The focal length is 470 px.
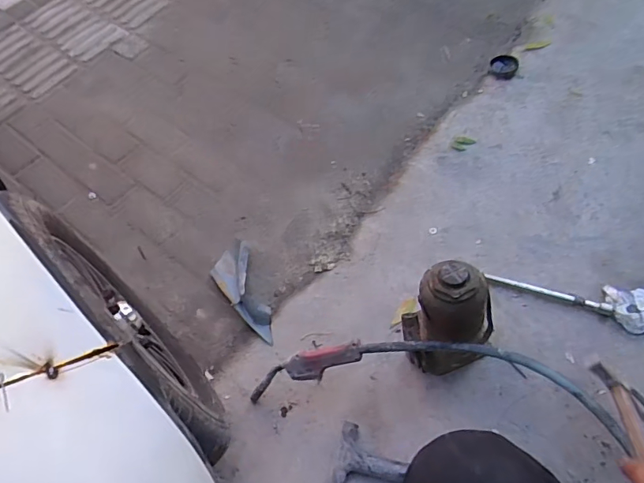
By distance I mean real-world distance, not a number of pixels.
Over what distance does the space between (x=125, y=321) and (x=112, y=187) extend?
60.9cm

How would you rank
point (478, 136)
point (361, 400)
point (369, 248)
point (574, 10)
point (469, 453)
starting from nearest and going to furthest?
point (469, 453)
point (361, 400)
point (369, 248)
point (478, 136)
point (574, 10)

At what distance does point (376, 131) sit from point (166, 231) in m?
0.619

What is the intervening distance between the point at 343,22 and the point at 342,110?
389mm

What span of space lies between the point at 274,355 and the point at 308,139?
0.605 meters

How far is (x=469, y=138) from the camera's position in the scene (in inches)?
49.05

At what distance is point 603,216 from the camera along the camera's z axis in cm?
103.4

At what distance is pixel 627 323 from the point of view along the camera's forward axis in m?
0.873

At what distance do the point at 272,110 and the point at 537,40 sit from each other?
810 millimetres

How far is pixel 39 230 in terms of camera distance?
1.926 ft

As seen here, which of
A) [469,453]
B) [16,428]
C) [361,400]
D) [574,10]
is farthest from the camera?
[574,10]

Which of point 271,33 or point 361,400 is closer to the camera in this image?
point 361,400

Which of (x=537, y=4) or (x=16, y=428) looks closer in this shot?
(x=16, y=428)

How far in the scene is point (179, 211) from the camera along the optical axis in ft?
3.848

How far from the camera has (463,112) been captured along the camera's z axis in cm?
130.1

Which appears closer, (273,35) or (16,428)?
(16,428)

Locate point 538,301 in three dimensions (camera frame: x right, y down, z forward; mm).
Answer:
(424, 118, 941)

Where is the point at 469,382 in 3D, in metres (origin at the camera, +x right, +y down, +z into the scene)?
(0.269, 0.257, 0.870)

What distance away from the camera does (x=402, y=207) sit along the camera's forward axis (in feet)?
3.821

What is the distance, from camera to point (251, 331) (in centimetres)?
101.4

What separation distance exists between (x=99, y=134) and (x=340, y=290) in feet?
2.735

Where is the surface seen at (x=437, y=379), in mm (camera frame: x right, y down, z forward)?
(212, 254, 877)

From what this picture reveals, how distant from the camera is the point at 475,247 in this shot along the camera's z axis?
3.438ft
